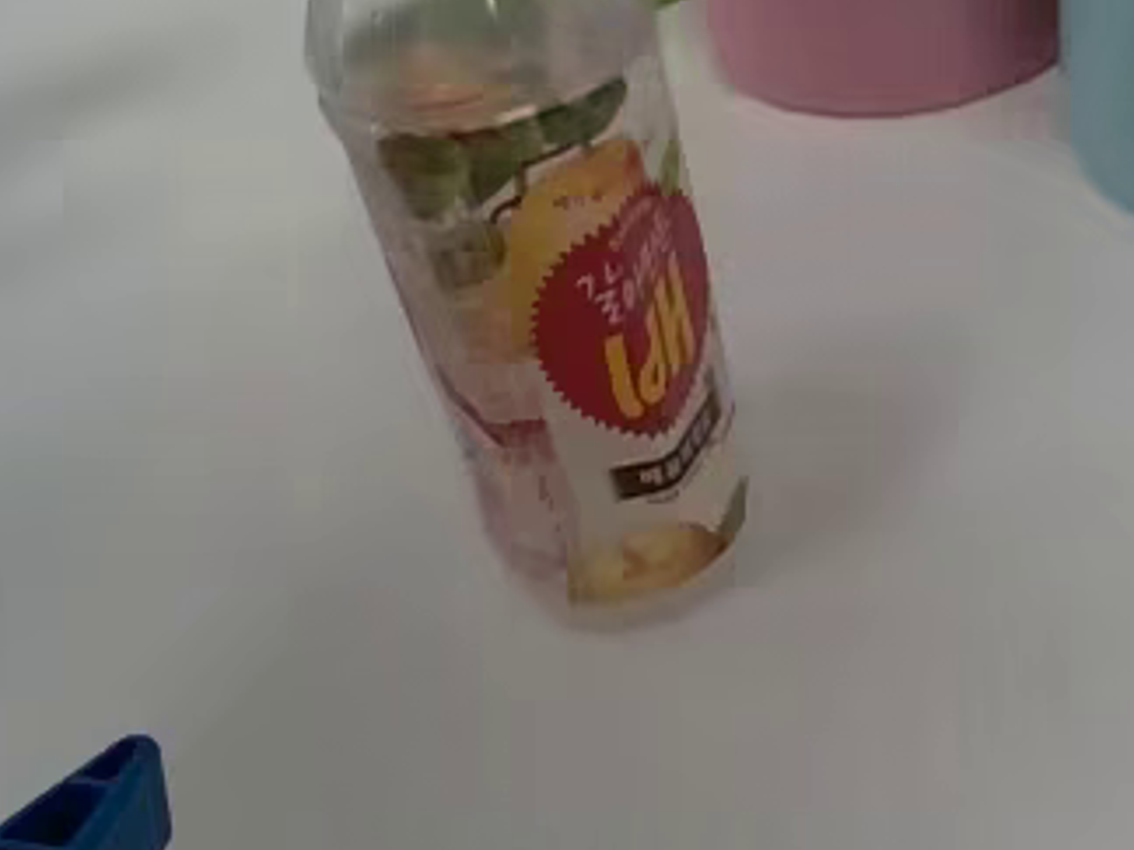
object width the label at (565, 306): 6.2 cm.
